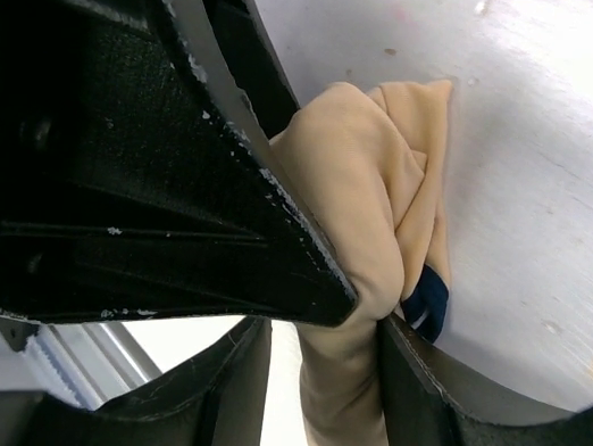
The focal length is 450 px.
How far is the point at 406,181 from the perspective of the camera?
0.122 m

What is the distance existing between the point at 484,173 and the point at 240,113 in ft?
0.262

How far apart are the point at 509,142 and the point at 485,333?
57 millimetres

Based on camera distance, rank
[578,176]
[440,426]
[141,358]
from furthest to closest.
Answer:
1. [141,358]
2. [578,176]
3. [440,426]

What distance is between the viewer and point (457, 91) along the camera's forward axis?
12.8cm

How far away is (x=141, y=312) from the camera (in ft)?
0.319

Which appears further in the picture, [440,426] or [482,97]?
[482,97]

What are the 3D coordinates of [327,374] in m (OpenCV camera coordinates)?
(0.009, 0.043, 0.126)

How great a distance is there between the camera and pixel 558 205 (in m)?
0.116

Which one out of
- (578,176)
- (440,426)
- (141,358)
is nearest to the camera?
(440,426)

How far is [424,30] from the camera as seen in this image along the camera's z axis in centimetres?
13.1

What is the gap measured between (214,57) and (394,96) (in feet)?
0.222

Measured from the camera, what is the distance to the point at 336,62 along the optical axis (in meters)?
0.149

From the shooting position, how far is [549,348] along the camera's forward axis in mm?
121

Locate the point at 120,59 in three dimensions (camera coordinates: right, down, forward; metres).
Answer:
(-0.025, -0.023, 0.066)

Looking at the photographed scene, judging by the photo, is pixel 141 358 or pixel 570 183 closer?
pixel 570 183

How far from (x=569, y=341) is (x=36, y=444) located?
128 millimetres

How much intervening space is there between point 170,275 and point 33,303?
1.04 inches

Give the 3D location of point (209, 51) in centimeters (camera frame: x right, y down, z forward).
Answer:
(-1.4, -2.7, 7.2)

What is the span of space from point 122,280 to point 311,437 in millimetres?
80

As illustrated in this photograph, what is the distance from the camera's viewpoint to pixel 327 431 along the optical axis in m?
0.131

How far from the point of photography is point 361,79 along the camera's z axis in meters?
0.145

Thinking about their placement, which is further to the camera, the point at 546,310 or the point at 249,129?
the point at 546,310
